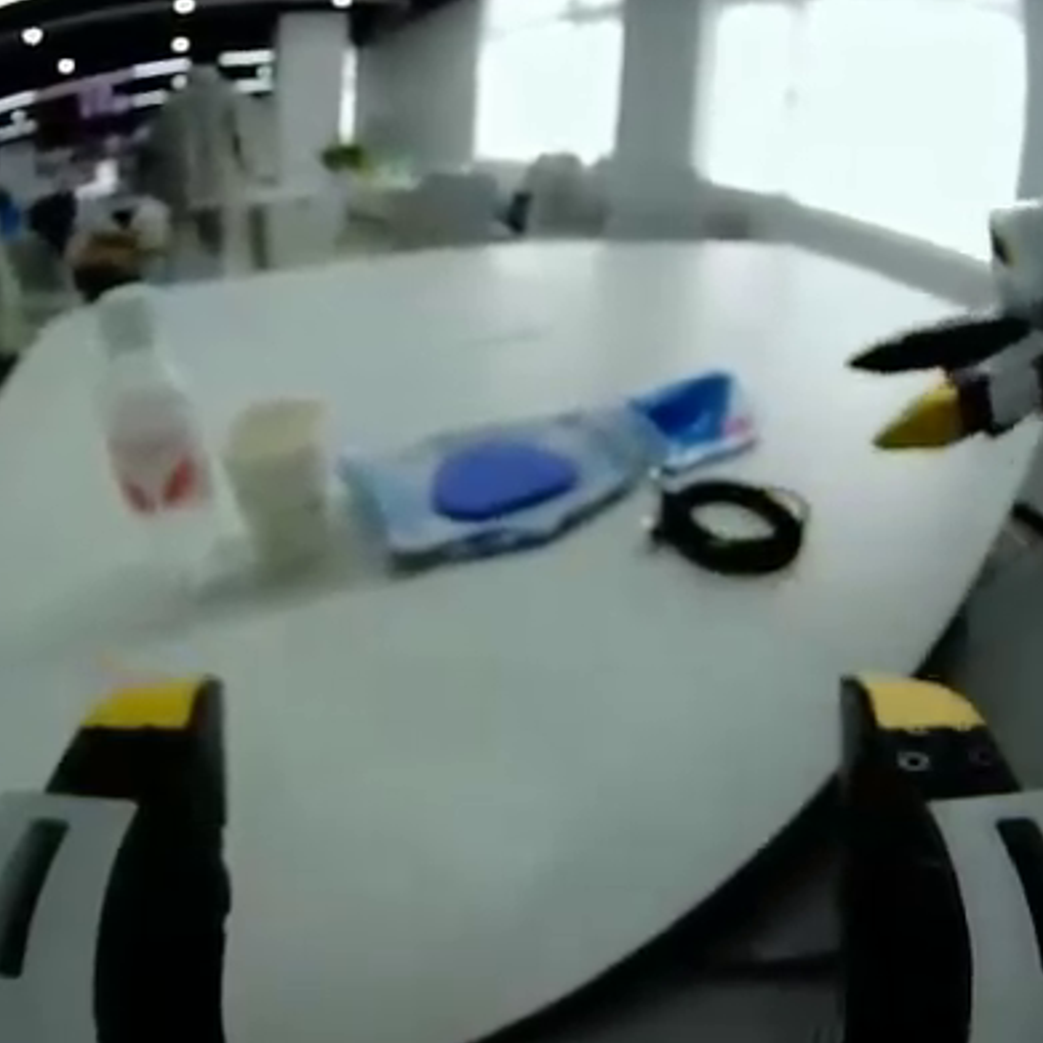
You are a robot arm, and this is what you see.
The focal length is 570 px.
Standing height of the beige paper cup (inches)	3.1
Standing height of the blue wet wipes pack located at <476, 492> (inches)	0.9
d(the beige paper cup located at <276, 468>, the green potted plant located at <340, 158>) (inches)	143.2
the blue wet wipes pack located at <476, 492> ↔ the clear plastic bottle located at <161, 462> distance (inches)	8.1
